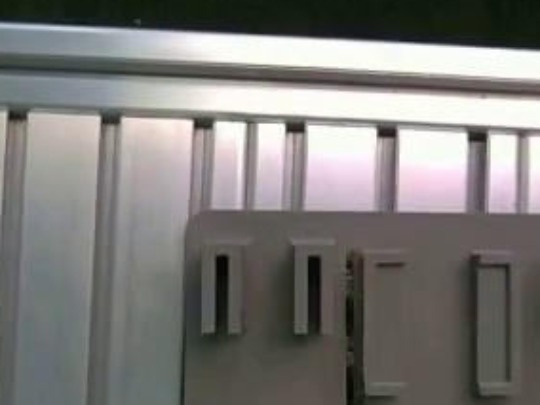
<question>Camera distance of pixel (529,356)?</question>
<answer>about 12.2 inches</answer>
<question>17 inches: is pixel (71,295) farther than that from the camera? Write 1 for yes and 0 for no.</question>
<answer>0</answer>
<question>Tell me the distance from the viewpoint to pixel (219,135).</question>
<answer>about 12.8 inches</answer>
<question>Please identify which of pixel (175,8) and pixel (320,347) is nearest the camera.</question>
<answer>pixel (320,347)</answer>
<question>What's the depth to pixel (19,35)?</question>
<answer>about 13.0 inches</answer>
